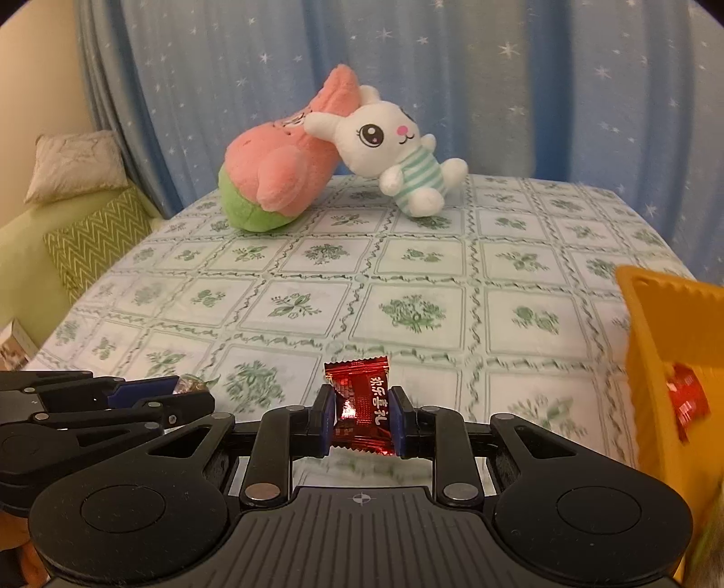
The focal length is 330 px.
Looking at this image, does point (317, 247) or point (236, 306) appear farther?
point (317, 247)

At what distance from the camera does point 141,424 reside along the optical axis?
11.7 centimetres

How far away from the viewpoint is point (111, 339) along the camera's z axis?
0.289 meters

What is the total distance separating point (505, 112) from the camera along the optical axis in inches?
17.44

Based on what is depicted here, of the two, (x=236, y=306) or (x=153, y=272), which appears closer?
(x=236, y=306)

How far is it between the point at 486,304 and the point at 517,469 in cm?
21.5

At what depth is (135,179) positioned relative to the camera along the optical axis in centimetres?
101.0

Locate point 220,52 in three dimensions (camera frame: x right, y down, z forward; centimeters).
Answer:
(-36.6, -68.0, 63.4)

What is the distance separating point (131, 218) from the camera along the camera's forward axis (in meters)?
0.960

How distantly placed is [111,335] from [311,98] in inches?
26.24

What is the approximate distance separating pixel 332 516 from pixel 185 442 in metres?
0.047

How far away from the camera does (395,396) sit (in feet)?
0.387

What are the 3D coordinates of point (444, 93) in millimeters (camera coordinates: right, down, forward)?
(160, -422, 541)

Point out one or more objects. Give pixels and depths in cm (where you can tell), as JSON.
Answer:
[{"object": "red candy", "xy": [362, 403], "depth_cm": 13.7}, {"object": "orange bin", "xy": [670, 362]}]

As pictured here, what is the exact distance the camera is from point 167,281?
36.0 centimetres

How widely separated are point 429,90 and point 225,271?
512mm

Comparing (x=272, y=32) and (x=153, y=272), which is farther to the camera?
(x=272, y=32)

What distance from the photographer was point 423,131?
1.961ft
